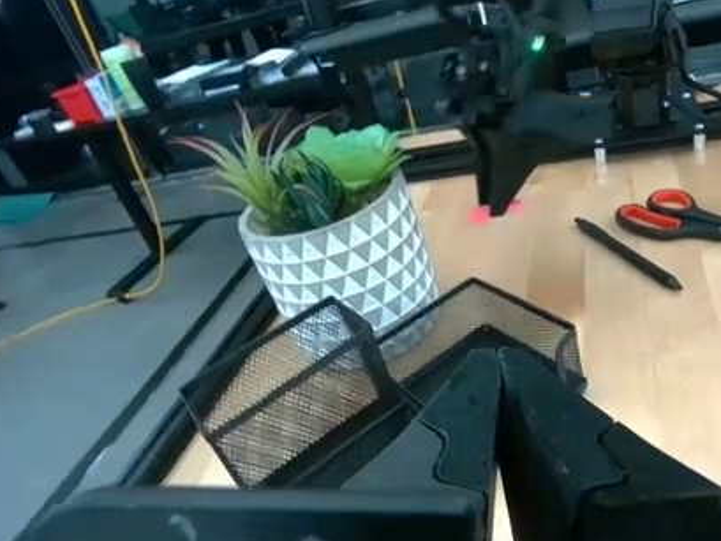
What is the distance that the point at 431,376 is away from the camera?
412 millimetres

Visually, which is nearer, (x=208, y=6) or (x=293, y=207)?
(x=293, y=207)

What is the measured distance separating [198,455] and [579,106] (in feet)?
1.197

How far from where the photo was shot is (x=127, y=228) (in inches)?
143.35

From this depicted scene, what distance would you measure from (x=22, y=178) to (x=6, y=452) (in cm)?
277.3

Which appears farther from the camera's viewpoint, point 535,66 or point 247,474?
point 535,66

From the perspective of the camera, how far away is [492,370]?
0.299 feet

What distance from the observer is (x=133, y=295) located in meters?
2.824

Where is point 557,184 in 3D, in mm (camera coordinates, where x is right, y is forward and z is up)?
(220, 613, 97)

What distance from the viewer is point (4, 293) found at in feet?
10.961

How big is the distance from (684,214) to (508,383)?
0.469 metres

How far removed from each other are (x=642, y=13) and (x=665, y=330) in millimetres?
345

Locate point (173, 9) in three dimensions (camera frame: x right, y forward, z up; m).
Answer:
(-1.060, 3.493, 1.509)

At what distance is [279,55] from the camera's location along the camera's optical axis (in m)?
2.160

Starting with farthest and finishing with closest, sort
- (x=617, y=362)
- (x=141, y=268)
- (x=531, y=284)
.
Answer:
(x=141, y=268) → (x=531, y=284) → (x=617, y=362)

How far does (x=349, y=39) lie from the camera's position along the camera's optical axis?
39.79 inches

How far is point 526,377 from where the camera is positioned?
0.088m

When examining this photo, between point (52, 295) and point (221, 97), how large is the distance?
1.650 metres

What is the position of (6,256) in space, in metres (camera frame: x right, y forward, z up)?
(-2.164, 3.869, 0.086)

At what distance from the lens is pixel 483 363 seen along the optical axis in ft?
0.307

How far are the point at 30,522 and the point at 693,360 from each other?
192.6 centimetres

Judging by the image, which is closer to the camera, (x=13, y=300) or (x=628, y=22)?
(x=628, y=22)

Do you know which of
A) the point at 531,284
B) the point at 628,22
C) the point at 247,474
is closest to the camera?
the point at 247,474
